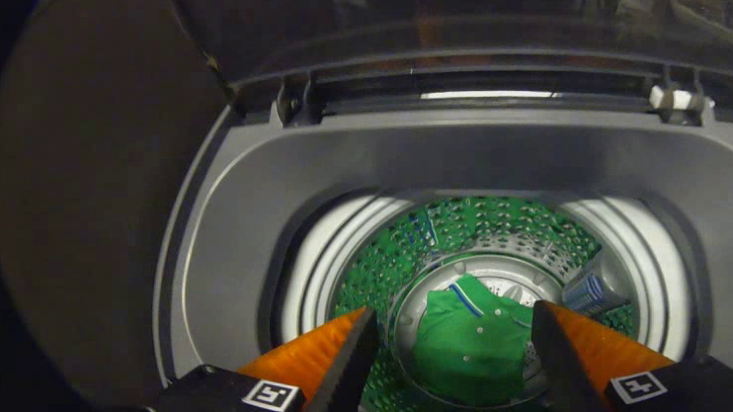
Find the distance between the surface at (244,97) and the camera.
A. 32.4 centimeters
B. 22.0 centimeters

B

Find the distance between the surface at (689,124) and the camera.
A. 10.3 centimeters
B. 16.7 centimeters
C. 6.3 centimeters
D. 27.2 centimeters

A

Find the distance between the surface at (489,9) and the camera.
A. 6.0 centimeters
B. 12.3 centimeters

B

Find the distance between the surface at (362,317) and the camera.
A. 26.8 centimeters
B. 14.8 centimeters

B

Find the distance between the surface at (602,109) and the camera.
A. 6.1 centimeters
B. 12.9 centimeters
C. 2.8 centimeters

B

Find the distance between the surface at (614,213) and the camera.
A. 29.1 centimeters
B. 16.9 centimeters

B

